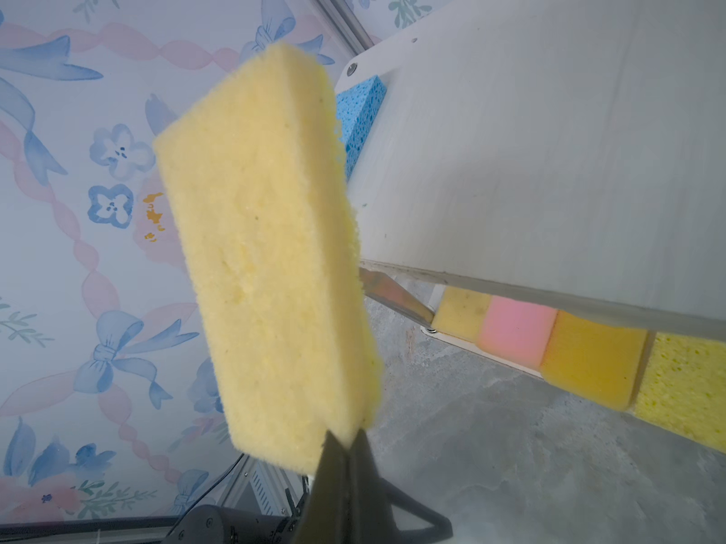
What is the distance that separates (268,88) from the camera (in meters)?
0.077

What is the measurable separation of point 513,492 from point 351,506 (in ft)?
1.348

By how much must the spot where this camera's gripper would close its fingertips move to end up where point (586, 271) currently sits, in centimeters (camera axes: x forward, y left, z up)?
(1.3, -8.2, 5.1)

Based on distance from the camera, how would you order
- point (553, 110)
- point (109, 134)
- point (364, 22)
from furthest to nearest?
point (364, 22)
point (109, 134)
point (553, 110)

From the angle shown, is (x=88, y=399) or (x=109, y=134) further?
(x=88, y=399)

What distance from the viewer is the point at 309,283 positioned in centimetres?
8.2

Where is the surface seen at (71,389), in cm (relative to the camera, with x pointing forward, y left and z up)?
(46.3, 47.0, -17.7)

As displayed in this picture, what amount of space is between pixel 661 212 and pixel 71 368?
67.7 cm

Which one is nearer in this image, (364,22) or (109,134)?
(109,134)

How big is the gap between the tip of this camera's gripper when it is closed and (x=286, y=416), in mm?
20

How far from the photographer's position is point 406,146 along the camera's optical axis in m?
0.197

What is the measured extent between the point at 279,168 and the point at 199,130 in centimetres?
3.5

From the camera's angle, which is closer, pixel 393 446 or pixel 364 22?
pixel 393 446

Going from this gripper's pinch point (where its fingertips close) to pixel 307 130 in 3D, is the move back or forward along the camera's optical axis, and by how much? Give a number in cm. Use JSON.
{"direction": "back", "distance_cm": 1.7}

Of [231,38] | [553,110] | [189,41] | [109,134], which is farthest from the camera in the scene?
[231,38]

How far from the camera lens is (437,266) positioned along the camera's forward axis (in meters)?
0.147

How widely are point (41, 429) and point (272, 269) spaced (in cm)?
65.5

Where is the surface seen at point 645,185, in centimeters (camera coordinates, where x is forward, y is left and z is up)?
(10.7, -9.3, 2.7)

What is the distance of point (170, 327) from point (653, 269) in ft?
2.026

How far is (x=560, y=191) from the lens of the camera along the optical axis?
124mm

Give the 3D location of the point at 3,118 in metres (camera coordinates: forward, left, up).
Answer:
(0.343, 0.433, 0.175)

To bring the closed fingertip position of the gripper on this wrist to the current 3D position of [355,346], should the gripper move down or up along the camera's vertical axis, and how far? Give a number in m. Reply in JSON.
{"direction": "up", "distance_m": 0.031}

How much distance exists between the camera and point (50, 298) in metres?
0.414

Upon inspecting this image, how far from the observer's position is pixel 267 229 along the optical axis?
86 millimetres

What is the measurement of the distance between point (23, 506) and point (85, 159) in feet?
1.818

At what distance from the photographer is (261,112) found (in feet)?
0.261

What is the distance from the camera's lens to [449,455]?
437mm
